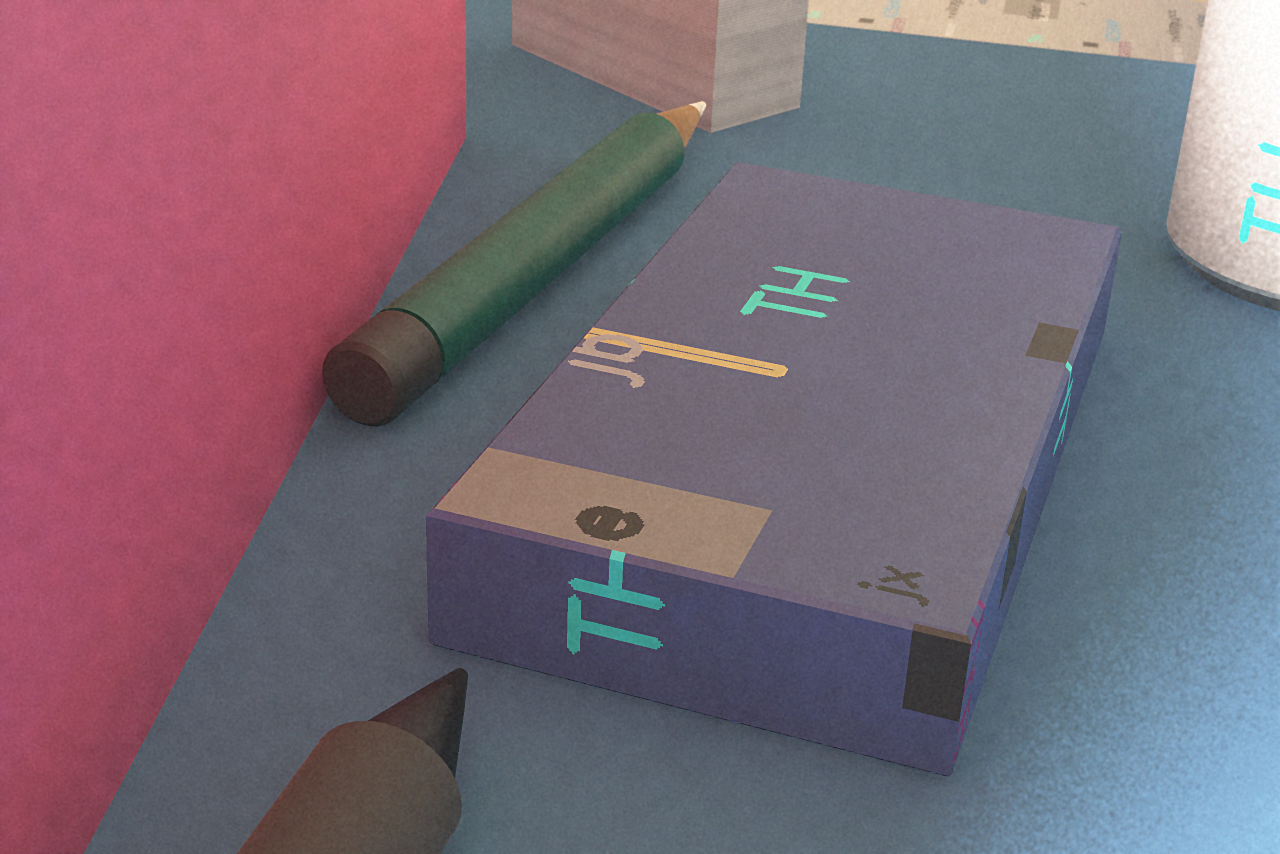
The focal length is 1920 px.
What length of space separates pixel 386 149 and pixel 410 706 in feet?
0.452

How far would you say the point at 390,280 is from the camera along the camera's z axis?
33.5 centimetres

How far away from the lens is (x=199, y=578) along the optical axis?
0.791ft

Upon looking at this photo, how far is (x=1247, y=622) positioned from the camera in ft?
0.835

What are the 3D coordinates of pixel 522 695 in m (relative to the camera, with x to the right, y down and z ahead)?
(-0.014, 0.033, 0.235)

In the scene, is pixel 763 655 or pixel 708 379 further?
pixel 708 379

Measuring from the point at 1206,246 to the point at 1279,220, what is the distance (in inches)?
0.62

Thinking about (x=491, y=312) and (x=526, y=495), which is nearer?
(x=526, y=495)

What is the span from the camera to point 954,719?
0.721 ft

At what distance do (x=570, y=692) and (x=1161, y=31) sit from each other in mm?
2436

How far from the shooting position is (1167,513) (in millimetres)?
278

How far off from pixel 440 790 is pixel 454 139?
8.13 inches

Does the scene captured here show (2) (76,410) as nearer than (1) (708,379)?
Yes

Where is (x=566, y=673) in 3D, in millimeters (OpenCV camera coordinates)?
(-9, 30, 237)

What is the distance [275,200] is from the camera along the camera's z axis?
0.260m

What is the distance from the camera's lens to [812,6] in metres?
2.544

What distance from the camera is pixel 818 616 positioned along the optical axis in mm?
220
